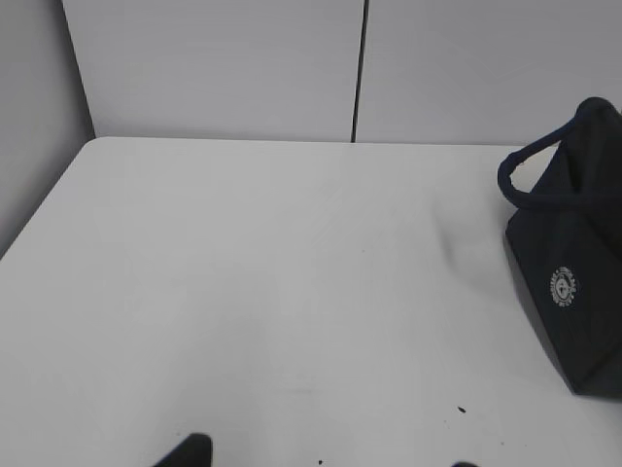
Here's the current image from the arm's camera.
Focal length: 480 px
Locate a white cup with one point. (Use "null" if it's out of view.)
null

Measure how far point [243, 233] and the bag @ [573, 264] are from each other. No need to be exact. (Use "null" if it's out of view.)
32 cm

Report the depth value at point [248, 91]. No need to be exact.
68 cm

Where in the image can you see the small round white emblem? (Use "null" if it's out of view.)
[564, 288]

